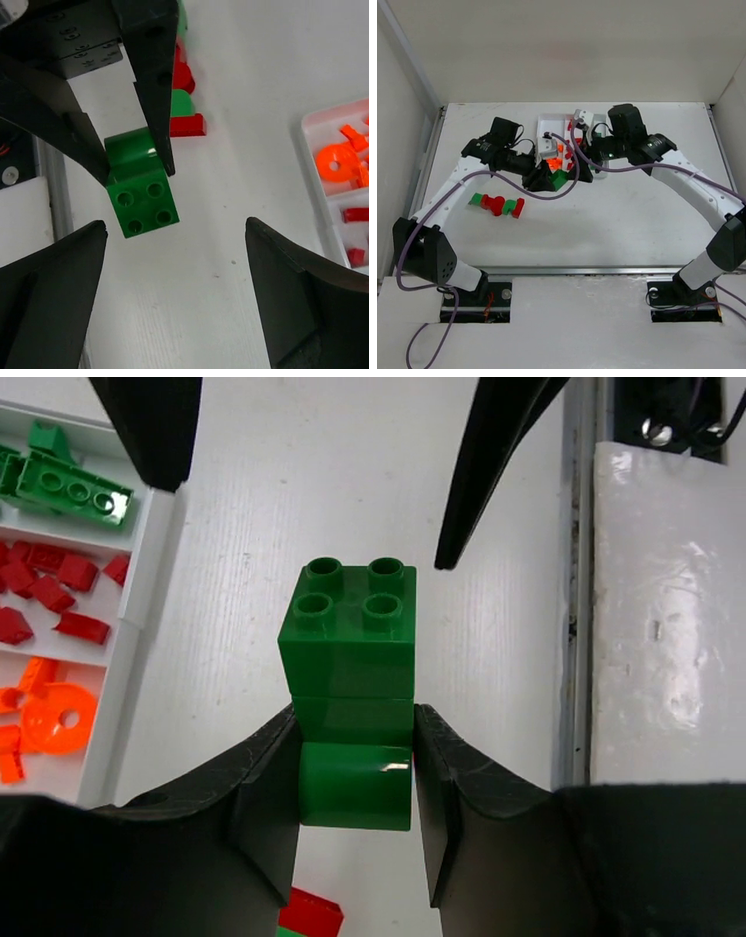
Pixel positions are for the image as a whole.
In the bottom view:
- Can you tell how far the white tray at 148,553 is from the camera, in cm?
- It's about 31.7 cm away.
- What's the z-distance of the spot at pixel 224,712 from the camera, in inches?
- Somewhere near 13.2 in.
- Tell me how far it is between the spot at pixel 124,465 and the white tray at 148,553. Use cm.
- About 8.3 cm apart.
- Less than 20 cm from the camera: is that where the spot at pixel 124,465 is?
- No
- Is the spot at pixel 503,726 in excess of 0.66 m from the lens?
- No
